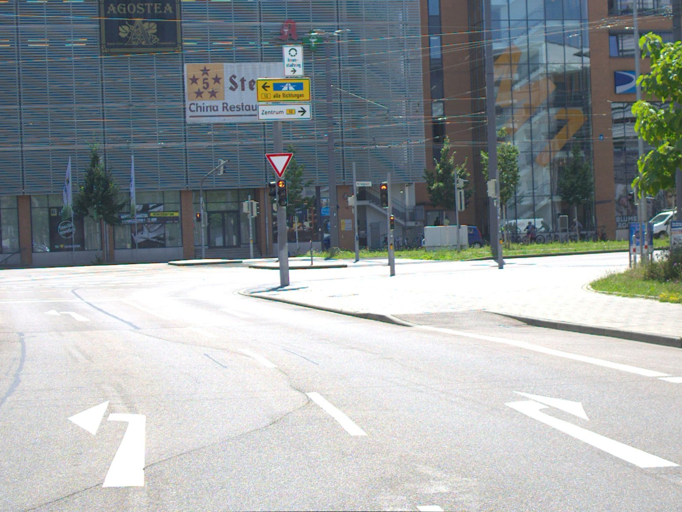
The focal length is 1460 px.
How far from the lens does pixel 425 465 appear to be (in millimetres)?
9737

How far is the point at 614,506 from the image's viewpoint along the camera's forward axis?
818 centimetres

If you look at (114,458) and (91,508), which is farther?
(114,458)

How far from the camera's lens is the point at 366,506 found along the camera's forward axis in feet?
27.2

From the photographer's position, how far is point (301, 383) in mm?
15429

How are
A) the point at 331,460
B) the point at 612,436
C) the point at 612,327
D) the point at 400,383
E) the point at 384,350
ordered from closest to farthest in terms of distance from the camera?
the point at 331,460 < the point at 612,436 < the point at 400,383 < the point at 384,350 < the point at 612,327

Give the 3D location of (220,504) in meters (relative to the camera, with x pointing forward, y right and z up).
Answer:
(8.40, -0.70, -1.42)

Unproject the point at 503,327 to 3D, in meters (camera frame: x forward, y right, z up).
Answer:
(24.72, 2.75, -1.20)

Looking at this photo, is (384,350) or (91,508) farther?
(384,350)

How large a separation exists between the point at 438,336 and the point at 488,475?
13527mm

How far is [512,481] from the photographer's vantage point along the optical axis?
9.06 metres

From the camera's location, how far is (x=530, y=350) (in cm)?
1939

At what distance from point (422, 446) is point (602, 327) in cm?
1231

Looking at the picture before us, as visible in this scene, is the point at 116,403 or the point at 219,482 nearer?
the point at 219,482

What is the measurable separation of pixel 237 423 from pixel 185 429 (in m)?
0.51

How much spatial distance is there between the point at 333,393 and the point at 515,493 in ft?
19.4

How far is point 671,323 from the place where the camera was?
2213cm

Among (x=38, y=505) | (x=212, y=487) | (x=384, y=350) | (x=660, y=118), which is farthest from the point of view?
(x=660, y=118)

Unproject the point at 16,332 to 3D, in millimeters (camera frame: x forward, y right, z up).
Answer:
(25206, -5609, -1305)

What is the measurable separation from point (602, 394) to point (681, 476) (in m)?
4.76

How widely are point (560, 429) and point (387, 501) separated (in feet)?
10.6

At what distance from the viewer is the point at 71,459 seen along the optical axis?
33.6 feet

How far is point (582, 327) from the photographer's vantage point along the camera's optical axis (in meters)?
23.0
